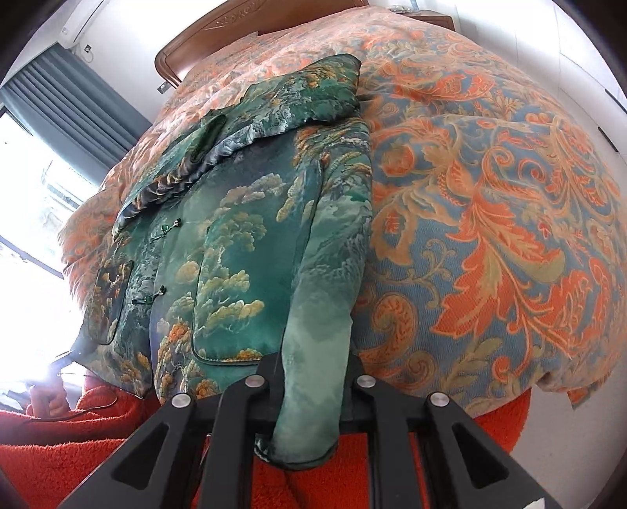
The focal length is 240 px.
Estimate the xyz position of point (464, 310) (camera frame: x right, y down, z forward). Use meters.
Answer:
(0.088, 0.022, 0.117)

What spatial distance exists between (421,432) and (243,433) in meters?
0.057

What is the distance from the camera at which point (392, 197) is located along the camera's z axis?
0.566ft

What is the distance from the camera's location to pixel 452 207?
0.490ft

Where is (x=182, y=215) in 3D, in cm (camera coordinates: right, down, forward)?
(-15.7, -7.0, 26.4)

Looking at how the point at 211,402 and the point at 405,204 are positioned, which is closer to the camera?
the point at 211,402

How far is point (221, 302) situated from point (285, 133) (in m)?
0.203

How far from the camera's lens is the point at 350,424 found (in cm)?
6.7

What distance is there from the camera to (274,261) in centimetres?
17.0

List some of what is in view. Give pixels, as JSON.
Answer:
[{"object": "grey curtain", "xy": [66, 82]}, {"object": "wooden headboard", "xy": [250, 27]}]

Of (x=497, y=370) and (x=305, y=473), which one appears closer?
(x=497, y=370)

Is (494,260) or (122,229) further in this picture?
(122,229)

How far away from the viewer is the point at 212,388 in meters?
0.146

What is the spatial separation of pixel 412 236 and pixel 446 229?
25 mm

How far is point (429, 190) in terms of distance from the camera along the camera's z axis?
0.537 ft

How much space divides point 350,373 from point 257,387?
0.114 feet

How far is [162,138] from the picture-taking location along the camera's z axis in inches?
26.53

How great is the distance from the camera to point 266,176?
22.4cm
